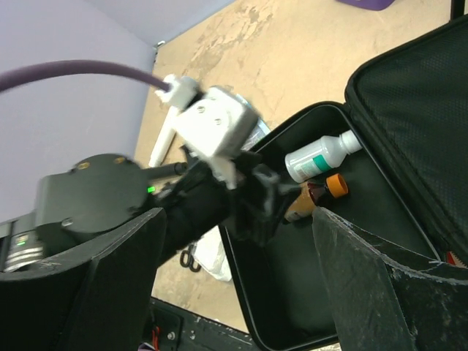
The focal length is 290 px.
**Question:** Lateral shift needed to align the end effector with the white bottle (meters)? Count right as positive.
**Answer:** 0.112

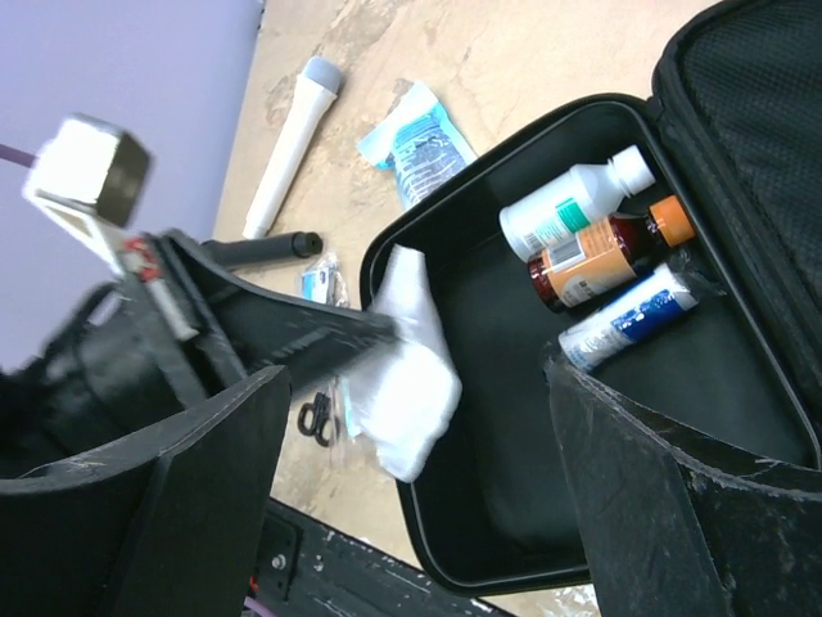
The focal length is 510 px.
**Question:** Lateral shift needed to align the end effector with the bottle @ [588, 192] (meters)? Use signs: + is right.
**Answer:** 0.109

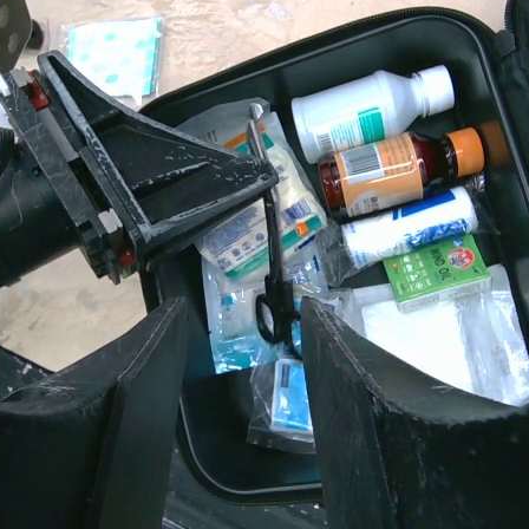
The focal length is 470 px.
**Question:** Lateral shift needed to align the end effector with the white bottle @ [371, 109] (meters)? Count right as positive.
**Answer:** 0.080

